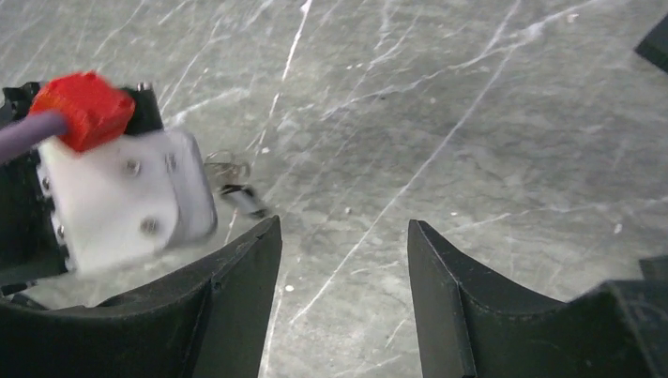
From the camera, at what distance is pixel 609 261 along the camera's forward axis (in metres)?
0.310

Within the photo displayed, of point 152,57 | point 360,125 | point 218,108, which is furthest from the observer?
point 152,57

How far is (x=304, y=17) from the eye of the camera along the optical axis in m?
0.437

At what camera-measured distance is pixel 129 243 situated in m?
0.136

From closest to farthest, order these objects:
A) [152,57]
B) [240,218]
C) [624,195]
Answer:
[624,195] < [240,218] < [152,57]

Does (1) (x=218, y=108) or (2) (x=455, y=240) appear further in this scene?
(1) (x=218, y=108)

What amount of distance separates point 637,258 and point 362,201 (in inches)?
9.09

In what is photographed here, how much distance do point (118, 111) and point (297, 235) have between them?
0.949ft

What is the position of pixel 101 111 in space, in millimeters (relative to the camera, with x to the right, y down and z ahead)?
(-68, -23, 123)

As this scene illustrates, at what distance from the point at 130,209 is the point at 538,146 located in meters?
0.320

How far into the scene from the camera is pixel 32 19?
1.930ft

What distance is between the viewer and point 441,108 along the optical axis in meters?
0.373

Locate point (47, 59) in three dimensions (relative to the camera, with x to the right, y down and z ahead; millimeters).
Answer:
(-386, -175, 565)

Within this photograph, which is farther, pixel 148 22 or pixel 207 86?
pixel 148 22

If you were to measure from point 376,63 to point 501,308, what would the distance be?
37.0cm

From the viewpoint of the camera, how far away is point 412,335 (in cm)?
35.5

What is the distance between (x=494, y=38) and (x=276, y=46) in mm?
227

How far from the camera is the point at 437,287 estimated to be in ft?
0.297

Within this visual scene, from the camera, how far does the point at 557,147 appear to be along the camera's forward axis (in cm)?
33.4

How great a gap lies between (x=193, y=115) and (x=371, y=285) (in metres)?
0.275

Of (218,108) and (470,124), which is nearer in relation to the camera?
(470,124)

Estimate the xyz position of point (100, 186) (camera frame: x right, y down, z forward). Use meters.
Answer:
(-0.073, -0.001, 0.132)

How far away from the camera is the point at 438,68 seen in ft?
1.244
